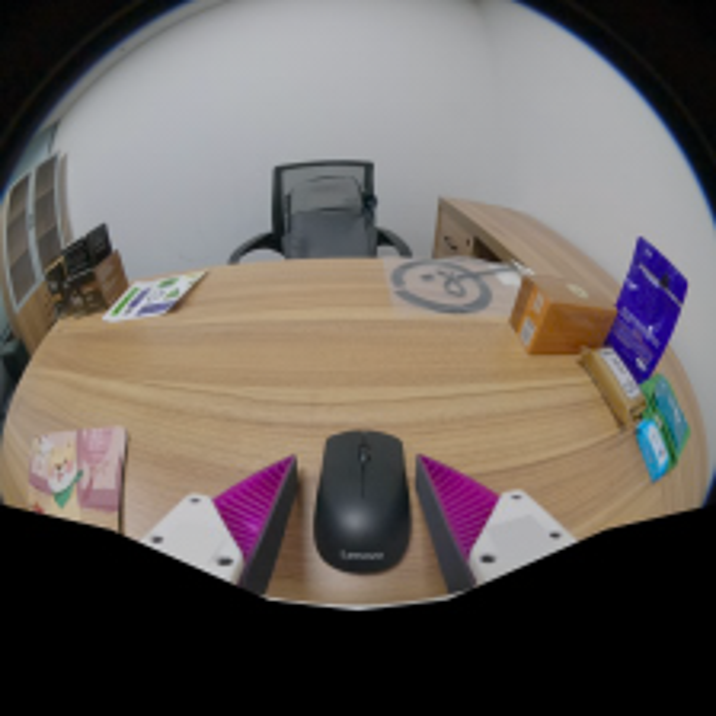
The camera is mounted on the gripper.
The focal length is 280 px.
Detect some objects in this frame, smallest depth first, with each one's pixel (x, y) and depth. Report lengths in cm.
black computer mouse: [362, 522]; 13.9 cm
small brown box: [551, 314]; 25.2 cm
black office chair: [324, 209]; 91.5 cm

